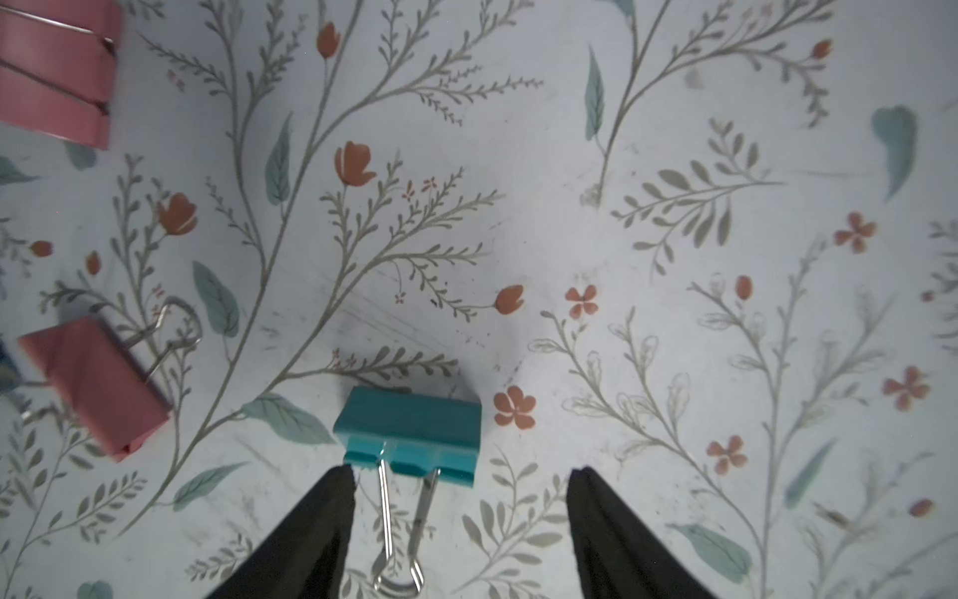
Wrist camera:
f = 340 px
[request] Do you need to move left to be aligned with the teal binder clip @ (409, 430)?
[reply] yes
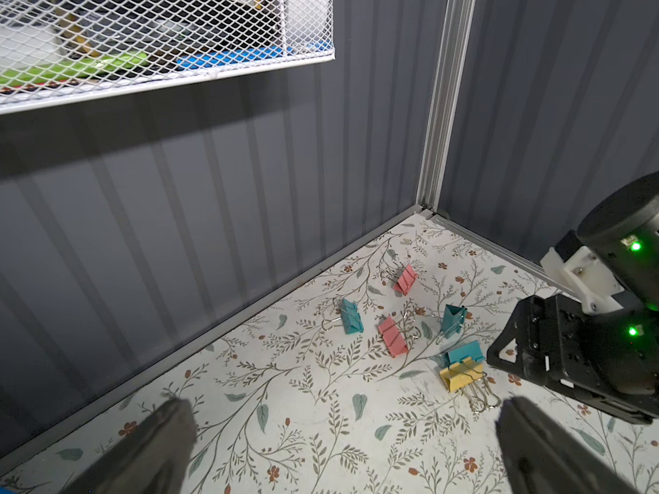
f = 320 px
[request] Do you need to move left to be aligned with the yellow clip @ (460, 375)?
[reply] no
